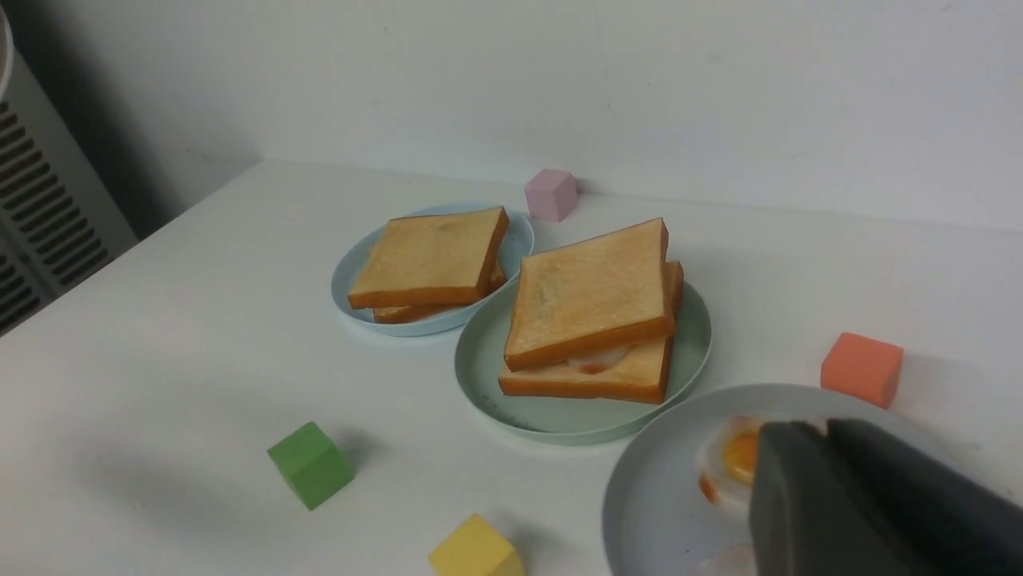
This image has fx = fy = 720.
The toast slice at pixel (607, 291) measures 4.4 in across.
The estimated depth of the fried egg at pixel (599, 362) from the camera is 19.0 in.
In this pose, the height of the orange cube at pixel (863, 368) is 1.4 in.
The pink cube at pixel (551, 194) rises 1.3 in from the table.
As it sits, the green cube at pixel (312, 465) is 1.4 in tall.
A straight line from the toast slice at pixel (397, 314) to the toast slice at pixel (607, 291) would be 7.6 in long.
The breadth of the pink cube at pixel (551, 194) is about 1.9 in.
